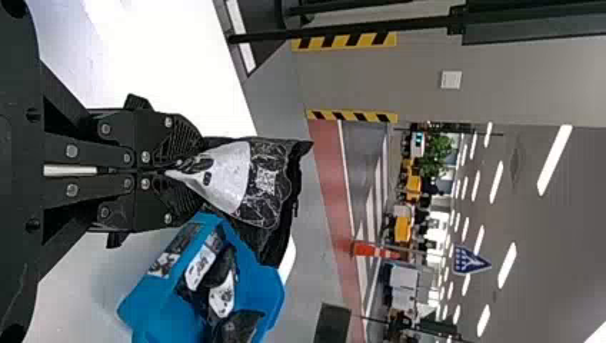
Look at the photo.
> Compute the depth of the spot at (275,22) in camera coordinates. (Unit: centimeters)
216.5cm.
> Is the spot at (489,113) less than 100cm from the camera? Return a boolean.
False
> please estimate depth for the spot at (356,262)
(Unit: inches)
213.3in.
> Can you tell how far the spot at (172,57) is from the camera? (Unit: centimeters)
42.1cm.
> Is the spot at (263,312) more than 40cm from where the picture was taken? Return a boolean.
True
